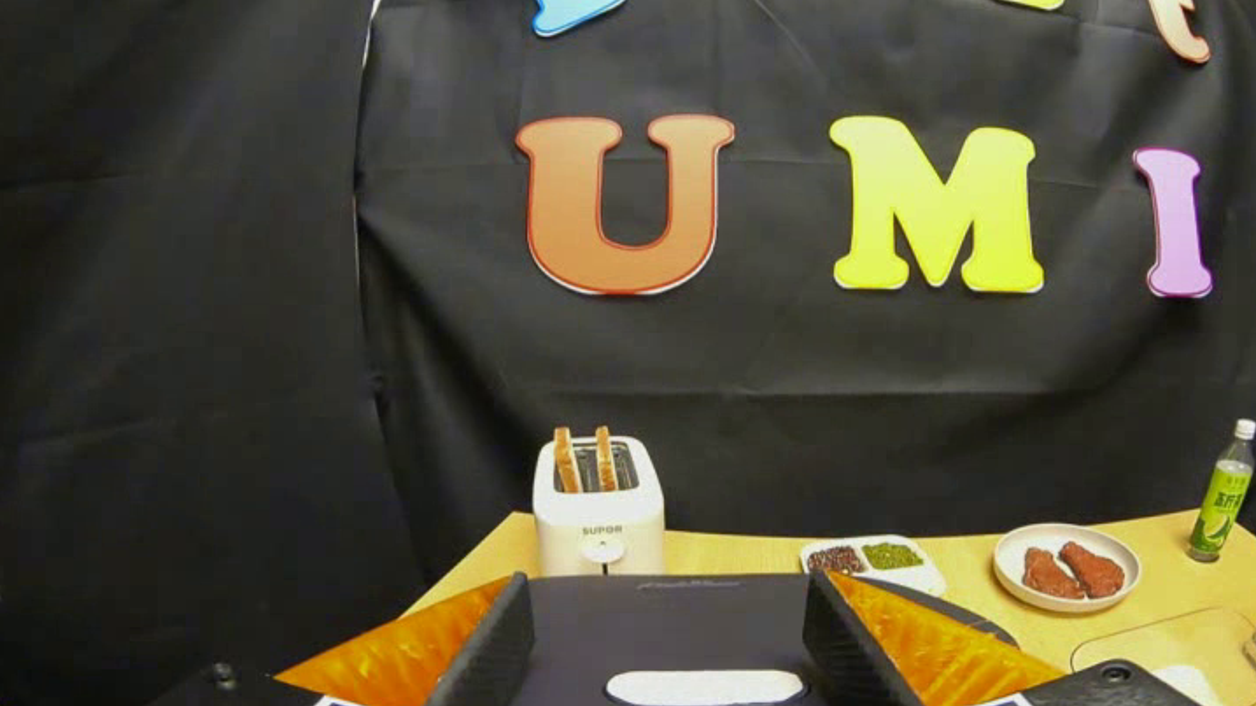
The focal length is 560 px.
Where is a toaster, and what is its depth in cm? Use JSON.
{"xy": [599, 524], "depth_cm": 44.9}
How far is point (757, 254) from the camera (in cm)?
77.8
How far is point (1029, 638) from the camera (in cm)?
41.9
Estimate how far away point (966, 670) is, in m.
0.087
